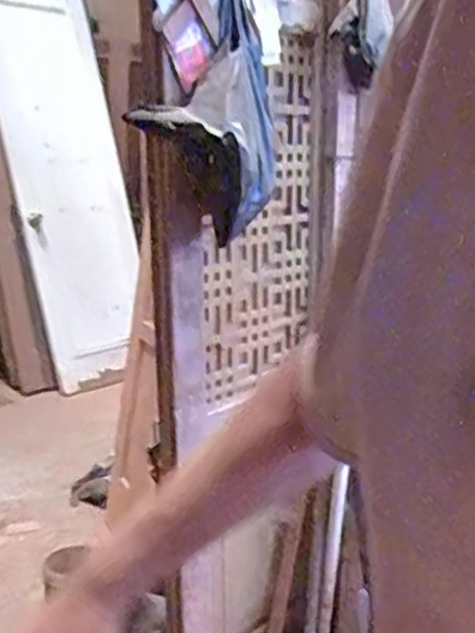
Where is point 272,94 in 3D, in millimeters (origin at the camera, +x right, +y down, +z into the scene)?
(76, -475, 1558)

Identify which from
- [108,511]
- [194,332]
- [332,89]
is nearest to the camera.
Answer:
[194,332]

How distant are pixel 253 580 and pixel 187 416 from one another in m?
0.514

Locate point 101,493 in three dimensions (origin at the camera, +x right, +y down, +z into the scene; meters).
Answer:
(-0.546, 0.710, 2.863)

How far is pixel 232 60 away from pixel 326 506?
3.562 feet

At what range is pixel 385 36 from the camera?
1.595 m

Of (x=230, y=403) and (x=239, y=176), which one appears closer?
(x=239, y=176)

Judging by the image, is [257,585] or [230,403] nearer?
[230,403]

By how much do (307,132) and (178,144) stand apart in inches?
19.02

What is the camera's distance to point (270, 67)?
1.532 m

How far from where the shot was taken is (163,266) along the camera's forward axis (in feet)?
4.601

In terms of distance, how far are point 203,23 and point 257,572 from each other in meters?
1.244

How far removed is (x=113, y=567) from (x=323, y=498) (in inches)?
56.30

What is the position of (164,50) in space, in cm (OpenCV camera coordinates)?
(-13.0, -47.6, 131.7)

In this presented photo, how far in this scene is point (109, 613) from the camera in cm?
43.1

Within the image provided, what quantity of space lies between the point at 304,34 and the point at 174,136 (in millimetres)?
512

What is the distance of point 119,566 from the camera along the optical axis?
44.6cm

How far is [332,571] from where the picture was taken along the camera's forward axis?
1770 millimetres

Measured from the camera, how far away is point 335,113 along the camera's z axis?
1660 mm

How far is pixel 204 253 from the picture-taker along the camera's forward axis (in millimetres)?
1463

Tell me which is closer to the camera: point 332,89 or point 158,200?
point 158,200

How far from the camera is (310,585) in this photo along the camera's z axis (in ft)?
6.003

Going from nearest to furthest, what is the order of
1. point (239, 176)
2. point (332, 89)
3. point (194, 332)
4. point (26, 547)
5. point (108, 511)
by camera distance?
1. point (239, 176)
2. point (194, 332)
3. point (332, 89)
4. point (26, 547)
5. point (108, 511)
